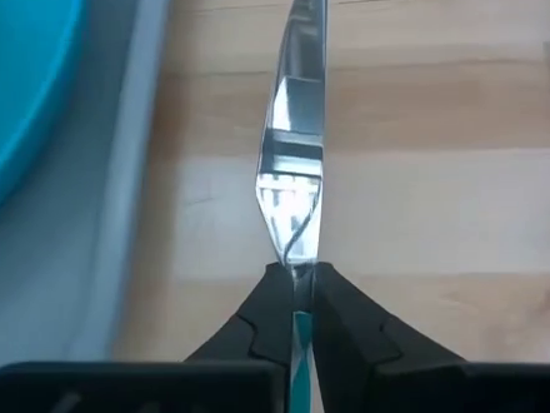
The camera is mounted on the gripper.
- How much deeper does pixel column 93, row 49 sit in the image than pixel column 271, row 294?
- Around 7.7 cm, I think.
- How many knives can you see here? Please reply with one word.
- One
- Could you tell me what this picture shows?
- A black gripper holds a shiny metal table knife above a light wooden surface, with a grey tray and part of a teal object at the left.
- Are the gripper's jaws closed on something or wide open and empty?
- Closed on something
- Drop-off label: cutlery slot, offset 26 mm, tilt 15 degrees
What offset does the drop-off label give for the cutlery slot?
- 26 mm
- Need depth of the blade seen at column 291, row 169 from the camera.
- Depth: 10.8 cm.
